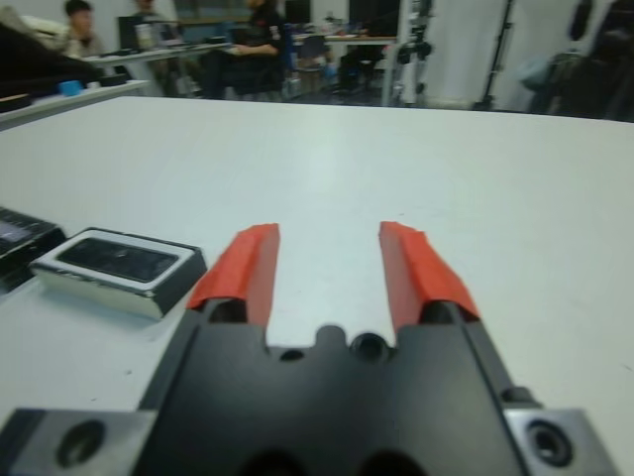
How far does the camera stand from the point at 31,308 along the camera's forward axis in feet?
0.62

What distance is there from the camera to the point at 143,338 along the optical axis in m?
0.17

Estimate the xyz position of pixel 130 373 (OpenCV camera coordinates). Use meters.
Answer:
(-0.104, 0.062, 0.156)

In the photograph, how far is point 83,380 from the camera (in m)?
0.15

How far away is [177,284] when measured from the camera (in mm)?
193

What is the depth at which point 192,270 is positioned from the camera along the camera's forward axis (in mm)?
204

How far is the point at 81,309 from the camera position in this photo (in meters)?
0.19

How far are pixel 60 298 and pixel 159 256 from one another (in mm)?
73

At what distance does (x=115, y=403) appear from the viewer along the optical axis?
5.61 inches

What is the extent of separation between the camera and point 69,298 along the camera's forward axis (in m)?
0.20

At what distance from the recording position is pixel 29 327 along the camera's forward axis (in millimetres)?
177

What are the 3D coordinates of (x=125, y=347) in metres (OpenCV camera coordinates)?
(-0.116, 0.052, 0.169)

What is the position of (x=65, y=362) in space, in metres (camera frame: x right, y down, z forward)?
(-0.143, 0.058, 0.160)
